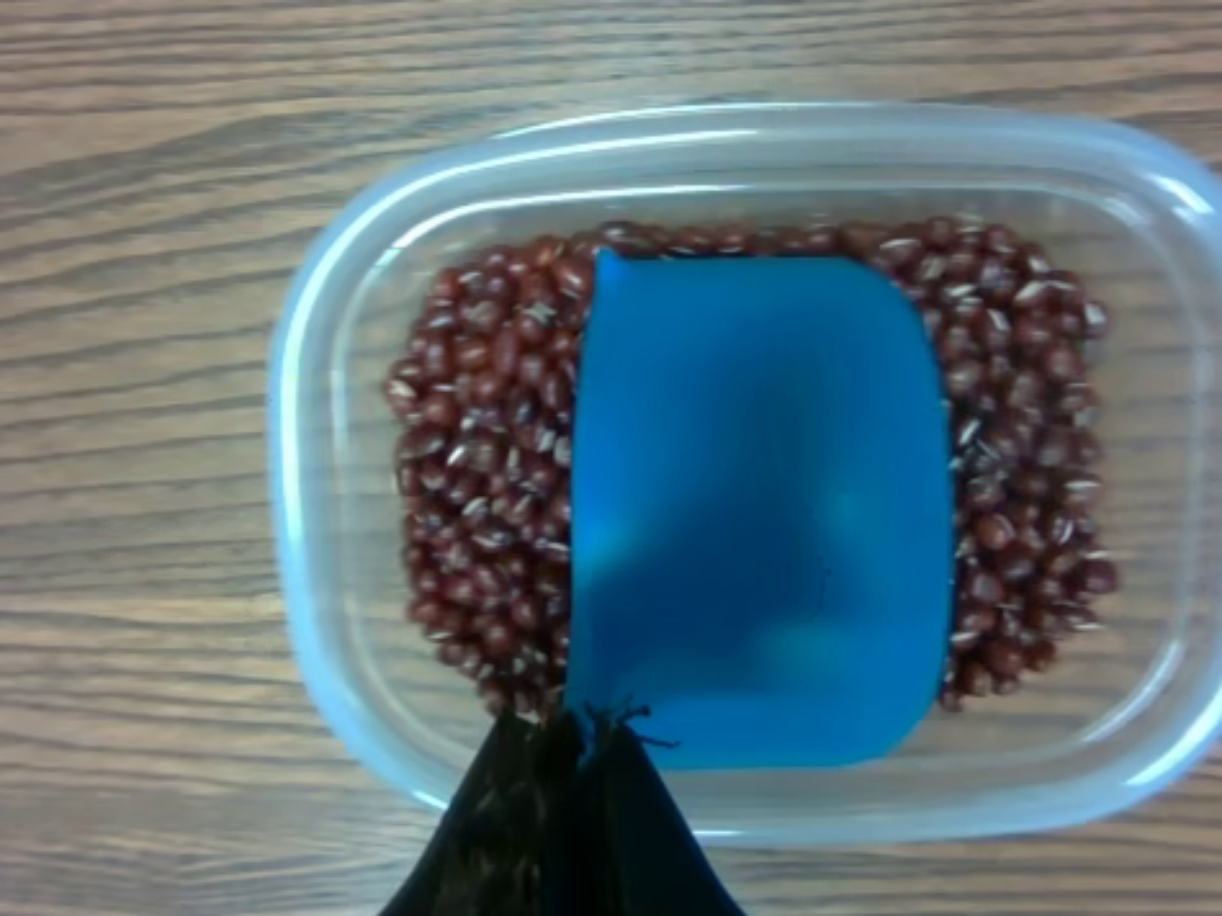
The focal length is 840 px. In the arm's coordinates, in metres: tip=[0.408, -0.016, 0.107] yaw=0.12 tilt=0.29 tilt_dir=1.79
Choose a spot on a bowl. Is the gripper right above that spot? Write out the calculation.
Bowl: at (1063, 750)
Where the gripper would land: (599, 535)
Gap right in the image ≈ 0.117 m
Gap up in the image ≈ -0.052 m
Image right, in the arm's axes = (cos(yaw), sin(yaw)) = (cos(0.12), sin(0.12)) = (0.993, 0.120)
Image up, in the arm's axes = (-sin(yaw), cos(yaw)) = (-0.120, 0.993)
Move = gap right × image right + gap up × image up = 0.117 × (0.993, 0.120) + (-0.052) × (-0.120, 0.993) = (0.122, -0.038) m
Goal = tip + move = (0.408, -0.016) + (0.122, -0.038) = (0.530, -0.054) m
Distance to move = √(0.122² + (-0.038)²) = 0.128 m
Lined up (within 0.02 m)? 0.128 ≥ 0.02, so no
